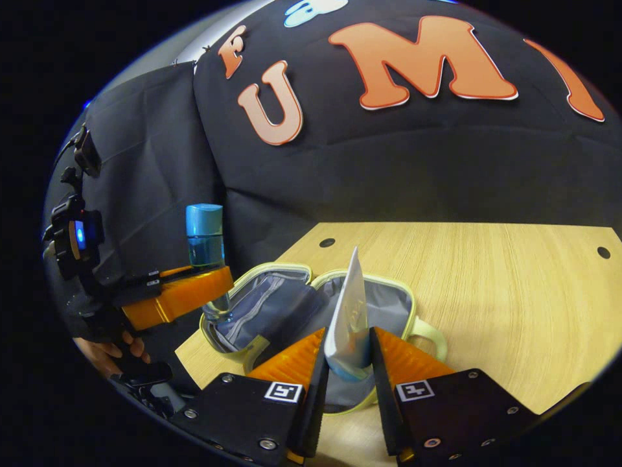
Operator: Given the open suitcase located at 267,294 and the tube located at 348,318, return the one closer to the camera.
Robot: the tube
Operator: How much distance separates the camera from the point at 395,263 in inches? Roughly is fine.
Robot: 18 inches
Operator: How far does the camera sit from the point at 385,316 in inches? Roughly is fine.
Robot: 13 inches
